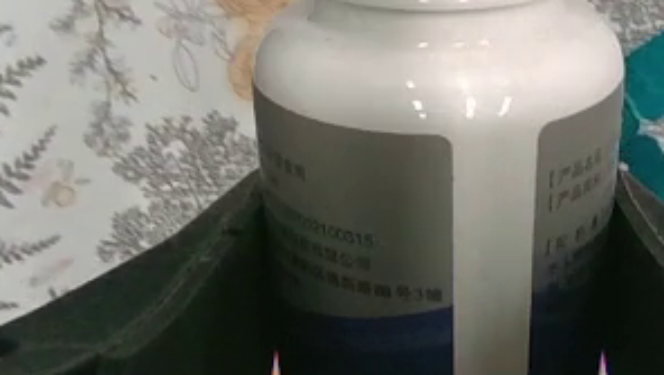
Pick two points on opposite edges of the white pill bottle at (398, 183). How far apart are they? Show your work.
Actual size ≈ 4.6 cm
Edges: (263, 183), (615, 183)
Size in the image = 615 − 263 = 352 px
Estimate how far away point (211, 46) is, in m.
0.363
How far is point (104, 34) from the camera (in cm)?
35.8
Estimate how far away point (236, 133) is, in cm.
35.5
